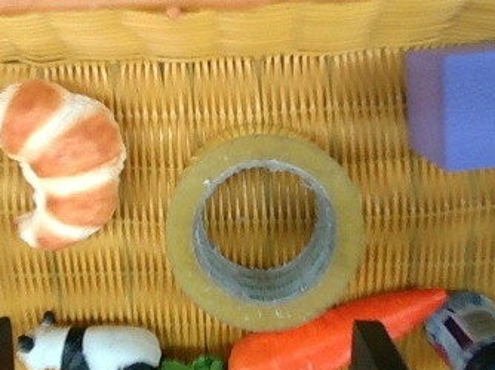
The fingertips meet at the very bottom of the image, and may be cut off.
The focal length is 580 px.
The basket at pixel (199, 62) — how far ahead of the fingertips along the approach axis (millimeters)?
196 millimeters
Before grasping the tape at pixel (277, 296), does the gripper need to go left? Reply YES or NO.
NO
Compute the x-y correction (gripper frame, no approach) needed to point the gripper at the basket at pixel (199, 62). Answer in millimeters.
left by 2 millimeters, then up by 90 millimeters
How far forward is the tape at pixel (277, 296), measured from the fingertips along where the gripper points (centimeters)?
16.5 centimeters
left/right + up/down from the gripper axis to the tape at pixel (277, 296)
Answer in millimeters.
right by 45 millimeters, then down by 45 millimeters
